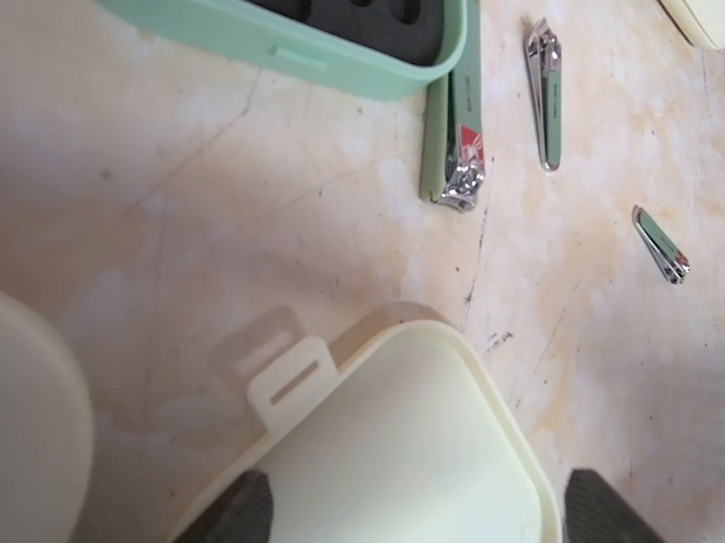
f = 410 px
I'm trying to aim at the lid at column 415, row 529 — tell me the sideways and up/down shift. Answer in m. Roughly is fine.
Roughly 0.00 m to the right and 0.04 m down.
Is the mint-handled clipper at column 541, row 45 inside 0.1 m of the manipulator's finger tips?
no
